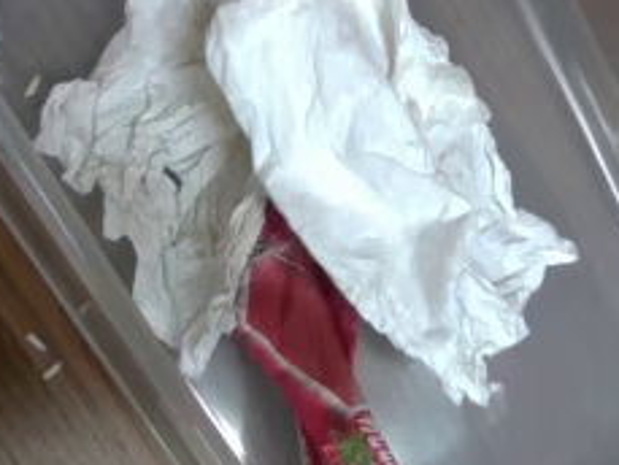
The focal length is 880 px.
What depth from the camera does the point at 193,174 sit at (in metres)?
0.25

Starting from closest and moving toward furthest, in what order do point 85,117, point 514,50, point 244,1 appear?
point 244,1
point 85,117
point 514,50

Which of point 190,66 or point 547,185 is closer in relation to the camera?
point 190,66

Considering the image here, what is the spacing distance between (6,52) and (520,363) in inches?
7.43

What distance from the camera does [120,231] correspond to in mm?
243

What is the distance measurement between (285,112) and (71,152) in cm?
5.9

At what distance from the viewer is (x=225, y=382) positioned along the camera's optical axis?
0.844 feet

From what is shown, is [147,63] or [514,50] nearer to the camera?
[147,63]

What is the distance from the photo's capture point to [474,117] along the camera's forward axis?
26.3cm

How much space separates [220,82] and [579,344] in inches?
6.45

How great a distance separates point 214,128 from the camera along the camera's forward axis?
24.9 cm

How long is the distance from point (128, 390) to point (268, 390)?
0.137ft

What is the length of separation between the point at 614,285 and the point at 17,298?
20.3 centimetres

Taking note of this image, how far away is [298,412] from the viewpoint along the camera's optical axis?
0.23m

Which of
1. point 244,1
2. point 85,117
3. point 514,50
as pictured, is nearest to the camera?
point 244,1

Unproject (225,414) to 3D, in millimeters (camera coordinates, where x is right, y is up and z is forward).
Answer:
(-25, -55, 260)

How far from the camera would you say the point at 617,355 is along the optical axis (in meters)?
0.31

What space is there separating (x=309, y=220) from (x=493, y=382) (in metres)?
0.10

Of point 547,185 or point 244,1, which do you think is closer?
point 244,1

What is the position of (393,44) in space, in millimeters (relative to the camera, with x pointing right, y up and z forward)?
(23, 51, 248)

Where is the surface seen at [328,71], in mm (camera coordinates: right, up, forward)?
(5, 40, 231)

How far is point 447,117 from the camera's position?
258mm

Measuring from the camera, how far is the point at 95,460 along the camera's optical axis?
251 millimetres
